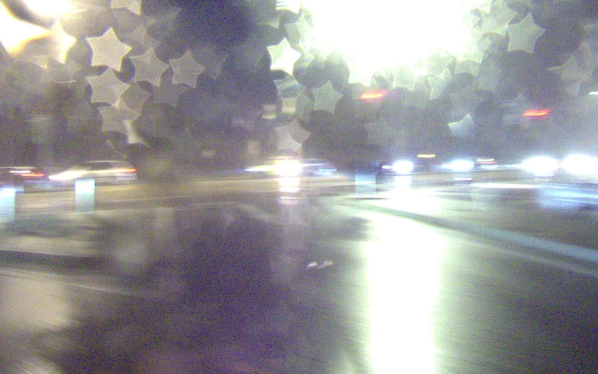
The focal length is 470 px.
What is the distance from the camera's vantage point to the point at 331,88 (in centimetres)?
5657

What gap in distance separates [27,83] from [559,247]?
987cm

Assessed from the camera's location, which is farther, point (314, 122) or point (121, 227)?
point (314, 122)

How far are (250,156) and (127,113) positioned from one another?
17.7m

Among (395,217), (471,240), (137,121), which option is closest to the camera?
(471,240)

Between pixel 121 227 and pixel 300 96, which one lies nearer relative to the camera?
pixel 121 227

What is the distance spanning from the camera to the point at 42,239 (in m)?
8.70

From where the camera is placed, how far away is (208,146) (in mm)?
49528

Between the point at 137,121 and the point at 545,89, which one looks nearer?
the point at 545,89

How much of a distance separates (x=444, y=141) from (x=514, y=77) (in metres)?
46.8

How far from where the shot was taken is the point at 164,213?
46.1 ft

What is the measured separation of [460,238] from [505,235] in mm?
741

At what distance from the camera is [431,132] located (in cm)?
6693

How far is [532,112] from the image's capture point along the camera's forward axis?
67.7 ft

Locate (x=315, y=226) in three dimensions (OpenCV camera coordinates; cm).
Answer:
(38, 83, 1026)

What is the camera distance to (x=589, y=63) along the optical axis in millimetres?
17457

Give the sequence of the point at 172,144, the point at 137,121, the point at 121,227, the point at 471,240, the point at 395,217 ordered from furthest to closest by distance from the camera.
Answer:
the point at 172,144
the point at 137,121
the point at 395,217
the point at 121,227
the point at 471,240

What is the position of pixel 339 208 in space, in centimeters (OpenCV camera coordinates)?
(122, 60, 1379)

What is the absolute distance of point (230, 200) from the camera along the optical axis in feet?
60.2

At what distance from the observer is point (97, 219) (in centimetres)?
1171

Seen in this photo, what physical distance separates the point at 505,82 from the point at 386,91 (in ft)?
29.6

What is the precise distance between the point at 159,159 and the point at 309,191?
31743mm

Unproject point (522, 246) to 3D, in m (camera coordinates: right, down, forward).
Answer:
(3.78, 0.97, 7.74)
